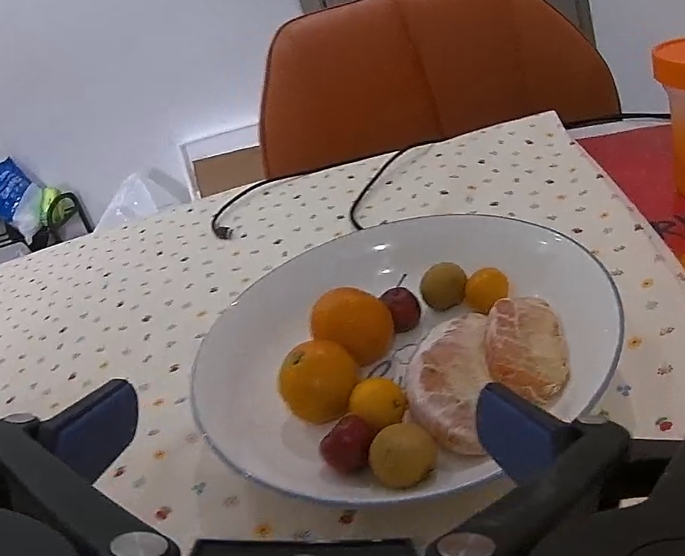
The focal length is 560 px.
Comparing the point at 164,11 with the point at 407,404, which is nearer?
the point at 407,404

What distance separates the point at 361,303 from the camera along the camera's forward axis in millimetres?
277

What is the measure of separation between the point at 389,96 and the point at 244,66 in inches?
44.98

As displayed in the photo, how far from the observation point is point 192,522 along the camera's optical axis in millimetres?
232

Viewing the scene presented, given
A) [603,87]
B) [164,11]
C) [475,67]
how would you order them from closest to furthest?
[603,87] → [475,67] → [164,11]

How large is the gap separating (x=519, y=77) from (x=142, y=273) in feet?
1.758

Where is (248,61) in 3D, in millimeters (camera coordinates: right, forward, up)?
(-297, 1674, 694)

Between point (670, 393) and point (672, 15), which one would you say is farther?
point (672, 15)

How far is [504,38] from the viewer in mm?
677

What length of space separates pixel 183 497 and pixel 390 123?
562mm

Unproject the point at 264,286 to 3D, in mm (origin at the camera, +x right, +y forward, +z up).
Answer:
(-46, 326, -5)

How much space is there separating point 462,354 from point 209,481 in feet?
0.444

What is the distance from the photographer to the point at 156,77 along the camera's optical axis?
1706 mm

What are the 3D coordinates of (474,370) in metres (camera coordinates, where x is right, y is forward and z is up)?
(0.061, 0.248, -0.043)

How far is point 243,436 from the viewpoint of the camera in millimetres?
242

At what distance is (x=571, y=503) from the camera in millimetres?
69

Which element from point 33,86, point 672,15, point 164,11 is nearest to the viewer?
point 672,15

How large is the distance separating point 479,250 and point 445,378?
0.105 metres

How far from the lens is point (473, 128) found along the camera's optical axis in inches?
28.31

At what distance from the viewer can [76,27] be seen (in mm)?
1610

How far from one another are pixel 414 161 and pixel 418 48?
26.0 centimetres

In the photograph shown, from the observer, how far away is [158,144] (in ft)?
5.994
